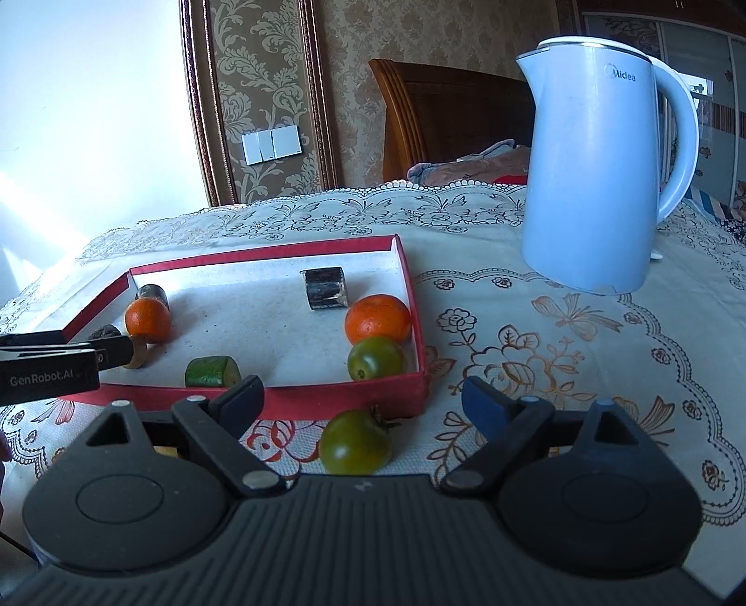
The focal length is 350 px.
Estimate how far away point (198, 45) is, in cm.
66.6
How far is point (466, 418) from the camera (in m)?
0.178
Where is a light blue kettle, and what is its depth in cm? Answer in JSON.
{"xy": [600, 178], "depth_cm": 23.0}
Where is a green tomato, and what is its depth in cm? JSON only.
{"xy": [375, 357], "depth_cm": 19.0}
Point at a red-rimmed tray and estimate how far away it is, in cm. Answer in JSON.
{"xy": [326, 396], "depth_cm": 17.2}
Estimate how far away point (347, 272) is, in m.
0.336
